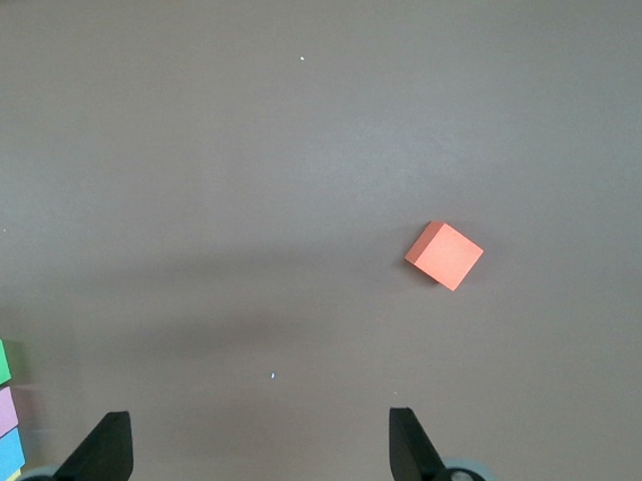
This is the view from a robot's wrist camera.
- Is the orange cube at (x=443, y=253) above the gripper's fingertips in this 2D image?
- Yes.
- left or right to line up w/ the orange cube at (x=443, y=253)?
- Right.
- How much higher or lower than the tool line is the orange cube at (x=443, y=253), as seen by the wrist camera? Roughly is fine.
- 0.02 m up.
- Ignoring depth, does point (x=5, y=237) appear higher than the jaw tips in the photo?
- Yes.
